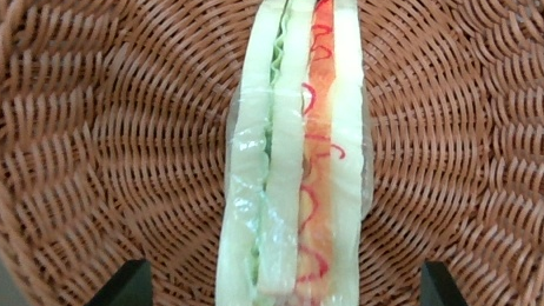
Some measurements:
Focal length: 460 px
Operator: How far away from the fingertips is the sandwich located at (294, 187)? Tell me briefly.
Robot: Right now, the sandwich located at (294, 187) is 3.0 centimeters from the gripper tips.
